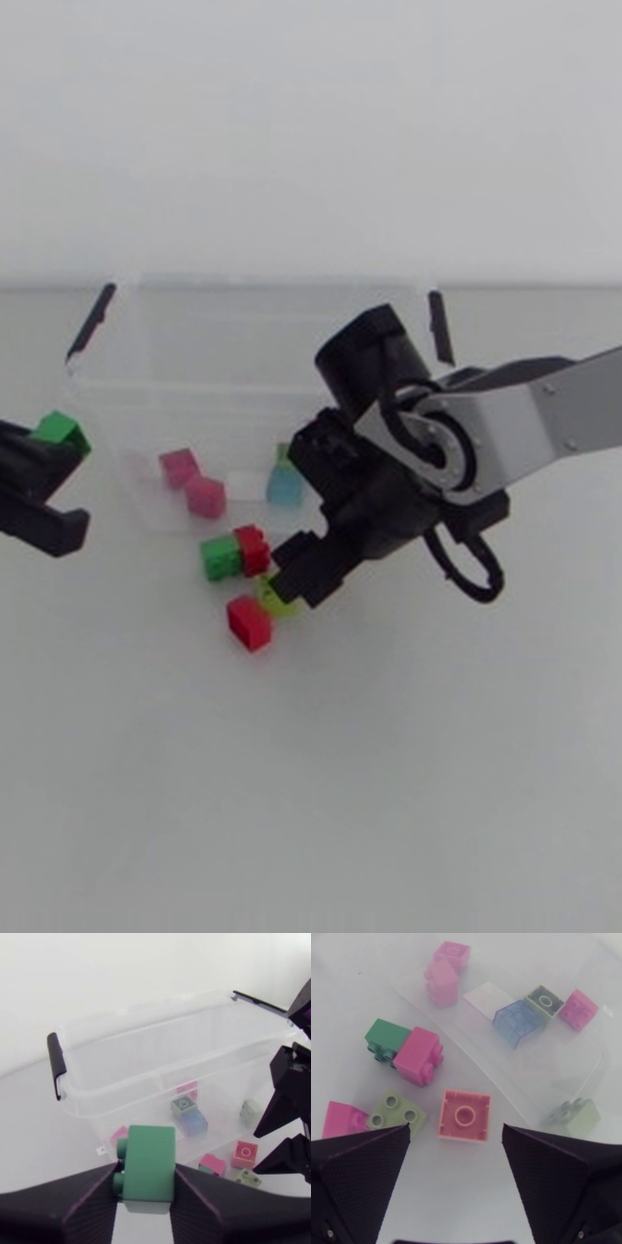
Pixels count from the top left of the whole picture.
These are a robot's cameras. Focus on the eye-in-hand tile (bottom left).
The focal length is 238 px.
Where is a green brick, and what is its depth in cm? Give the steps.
Position in the image: (150, 1154)
Edges: (124, 1164), (175, 1164)
Span in the image = 175 − 124 = 51 px
Real span ≈ 2.0 cm
Distance = focal length × real span / span in the image = 238 × 2.0 / 51 = 9.3 cm
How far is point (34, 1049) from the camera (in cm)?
58.2
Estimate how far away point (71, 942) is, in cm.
46.9
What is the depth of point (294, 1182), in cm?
26.4
